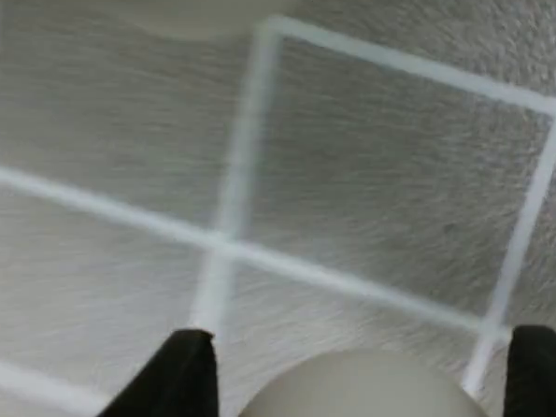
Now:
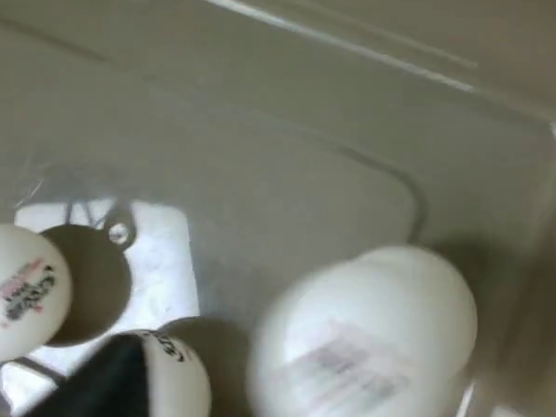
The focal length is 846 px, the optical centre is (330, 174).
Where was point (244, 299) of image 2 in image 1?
out of view
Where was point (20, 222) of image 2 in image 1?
out of view
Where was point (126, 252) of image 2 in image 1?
out of view
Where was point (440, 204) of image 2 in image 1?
out of view
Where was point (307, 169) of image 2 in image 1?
out of view
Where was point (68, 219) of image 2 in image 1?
out of view
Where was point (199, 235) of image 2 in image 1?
out of view
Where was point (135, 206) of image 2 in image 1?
out of view
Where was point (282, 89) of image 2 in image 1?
out of view
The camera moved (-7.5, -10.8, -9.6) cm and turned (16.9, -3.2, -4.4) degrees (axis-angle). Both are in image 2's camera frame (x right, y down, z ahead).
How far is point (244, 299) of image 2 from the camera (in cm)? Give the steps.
Same point in image 1: out of view, so can't triangulate
Estimated depth ≈ 25.7 cm
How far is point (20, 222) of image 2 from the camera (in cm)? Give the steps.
Same point in image 1: out of view, so can't triangulate
Estimated depth ≈ 27.6 cm
